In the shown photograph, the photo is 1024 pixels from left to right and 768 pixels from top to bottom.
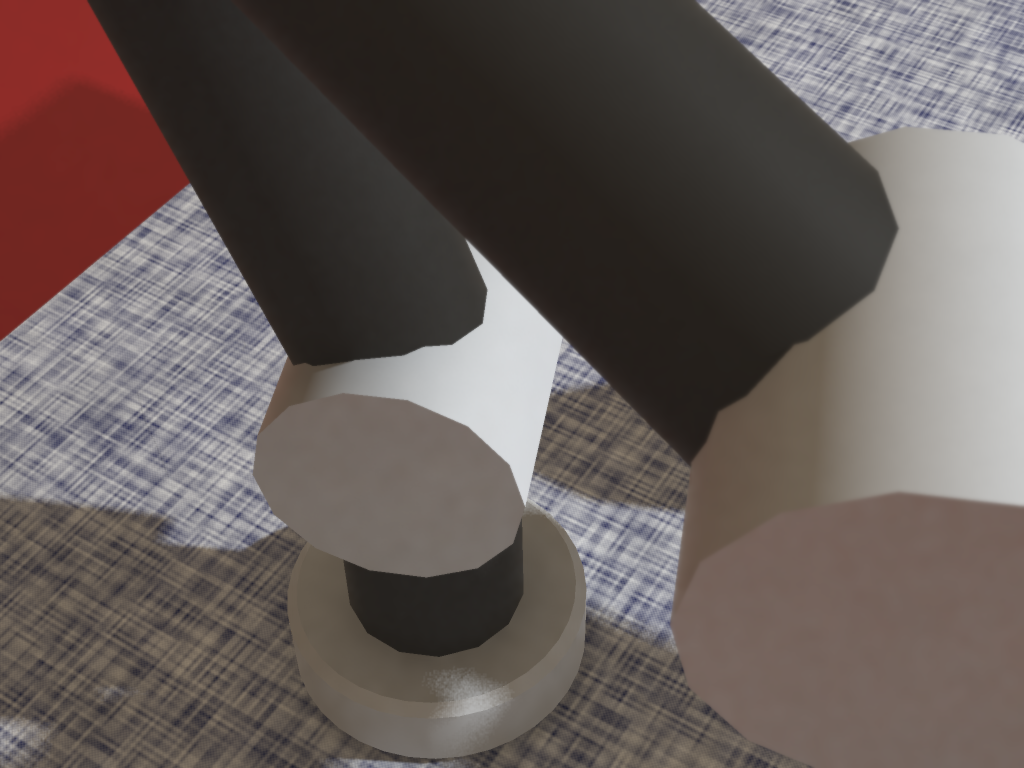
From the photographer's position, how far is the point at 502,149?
0.30m

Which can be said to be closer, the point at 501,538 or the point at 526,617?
the point at 501,538

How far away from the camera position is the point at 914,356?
0.27 m

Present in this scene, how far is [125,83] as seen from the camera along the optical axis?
192.8 centimetres

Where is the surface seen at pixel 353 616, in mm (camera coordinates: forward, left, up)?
(606, 59, -86)

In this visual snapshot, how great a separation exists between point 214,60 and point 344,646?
25.4 centimetres

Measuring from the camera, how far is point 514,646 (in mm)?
595

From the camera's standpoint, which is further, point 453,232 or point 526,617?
point 526,617

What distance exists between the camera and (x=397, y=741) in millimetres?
593

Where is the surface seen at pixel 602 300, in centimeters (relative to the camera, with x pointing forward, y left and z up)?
(30.3, -1.7, 1.6)

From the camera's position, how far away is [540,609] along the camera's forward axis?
60.6cm

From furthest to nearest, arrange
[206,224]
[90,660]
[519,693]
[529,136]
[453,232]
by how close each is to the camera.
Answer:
1. [206,224]
2. [90,660]
3. [519,693]
4. [453,232]
5. [529,136]

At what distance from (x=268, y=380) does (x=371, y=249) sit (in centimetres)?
28.9

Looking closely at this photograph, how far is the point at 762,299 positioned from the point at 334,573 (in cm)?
36.0

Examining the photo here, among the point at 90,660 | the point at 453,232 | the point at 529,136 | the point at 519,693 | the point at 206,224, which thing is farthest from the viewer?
the point at 206,224

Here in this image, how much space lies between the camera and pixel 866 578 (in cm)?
26.9

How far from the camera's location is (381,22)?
0.31 meters

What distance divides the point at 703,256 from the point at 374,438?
21.5 cm

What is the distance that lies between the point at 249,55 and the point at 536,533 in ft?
0.88

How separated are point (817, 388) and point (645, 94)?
0.06m

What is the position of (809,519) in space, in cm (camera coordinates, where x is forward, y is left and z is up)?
(26.1, -4.8, -2.2)

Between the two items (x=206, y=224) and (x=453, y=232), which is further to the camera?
(x=206, y=224)

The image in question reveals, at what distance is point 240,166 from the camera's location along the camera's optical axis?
439 mm
